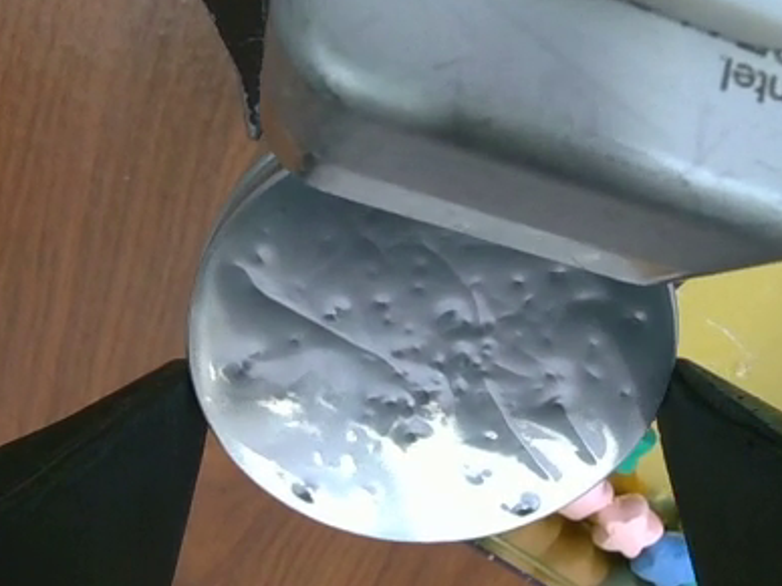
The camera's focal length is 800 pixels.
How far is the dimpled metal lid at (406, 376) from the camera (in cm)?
14.3
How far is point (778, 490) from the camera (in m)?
0.10
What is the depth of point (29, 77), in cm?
20.9
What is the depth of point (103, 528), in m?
0.10
